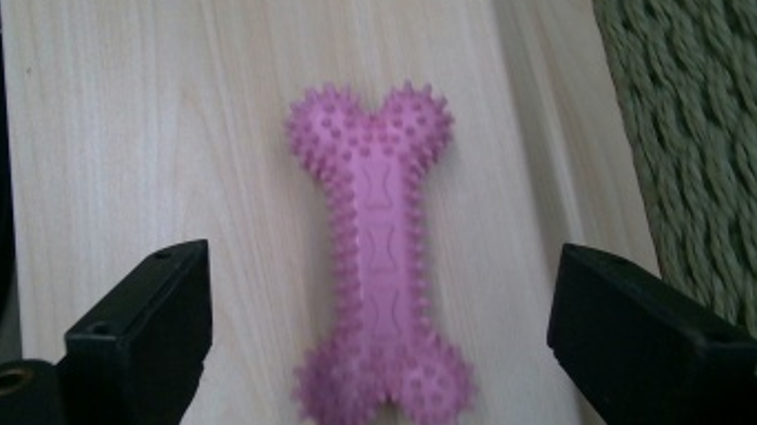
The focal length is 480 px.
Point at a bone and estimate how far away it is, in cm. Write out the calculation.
Location: (379, 266)
Edges: (365, 109), (386, 405)
Span in the image = sqrt((386 - 365)**2 + (405 - 109)**2) = 297 px
True span ~ 9.7 cm
Depth = focal length * true span / span in the image = 480 * 9.7 / 297 = 15.7 cm
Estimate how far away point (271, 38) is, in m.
0.196
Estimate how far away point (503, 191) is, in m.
0.188
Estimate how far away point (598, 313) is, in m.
0.083
